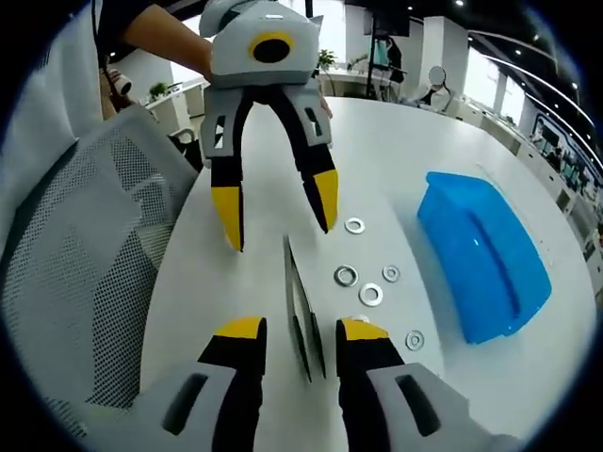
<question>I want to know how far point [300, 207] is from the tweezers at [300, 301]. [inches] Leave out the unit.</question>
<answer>4.1</answer>
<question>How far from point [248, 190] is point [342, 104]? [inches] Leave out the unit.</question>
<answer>19.2</answer>
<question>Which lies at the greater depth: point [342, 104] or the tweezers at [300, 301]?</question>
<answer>point [342, 104]</answer>
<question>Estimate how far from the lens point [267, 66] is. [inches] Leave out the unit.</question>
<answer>3.9</answer>
